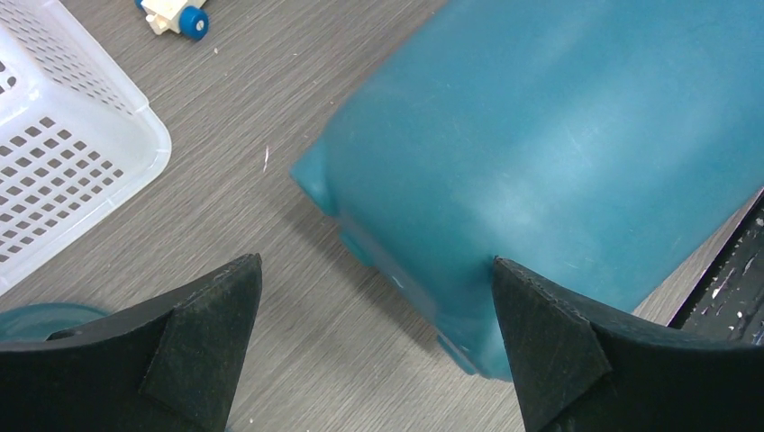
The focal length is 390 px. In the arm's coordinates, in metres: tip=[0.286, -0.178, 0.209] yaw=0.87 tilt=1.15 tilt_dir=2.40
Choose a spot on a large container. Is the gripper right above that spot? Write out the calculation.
Large container: at (545, 141)
Where the gripper would land: (359, 300)
Gap right in the image ≈ 0.066 m
Gap up in the image ≈ 0.048 m
Image right, in the arm's axes = (cos(yaw), sin(yaw)) = (cos(0.87), sin(0.87)) = (0.645, 0.764)
Image up, in the arm's axes = (-sin(yaw), cos(yaw)) = (-0.764, 0.645)
Move = gap right · image right + gap up · image up = 0.066 · (0.645, 0.764) + 0.048 · (-0.764, 0.645) = (0.006, 0.081) m
Goal = tip + move = (0.286, -0.178) + (0.006, 0.081) = (0.292, -0.097) m
Distance to move = √(0.006² + 0.081²) = 0.081 m
Lined up (within 0.02 m)? 0.081 ≥ 0.02, so no
